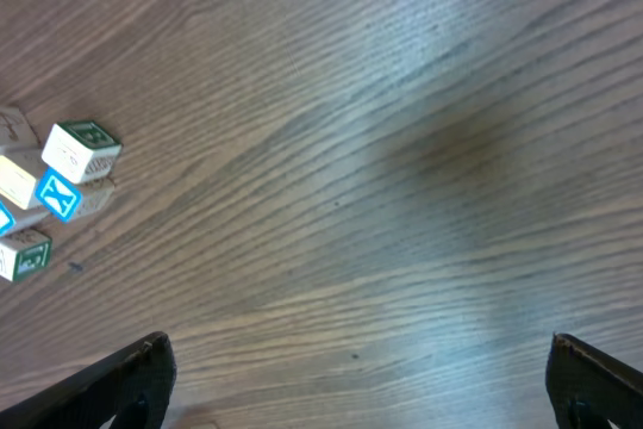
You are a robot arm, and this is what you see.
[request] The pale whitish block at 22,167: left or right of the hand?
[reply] Left
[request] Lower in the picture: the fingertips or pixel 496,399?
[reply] Pixel 496,399
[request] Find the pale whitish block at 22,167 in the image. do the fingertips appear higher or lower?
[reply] Lower
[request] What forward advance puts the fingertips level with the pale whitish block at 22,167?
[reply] 183 mm
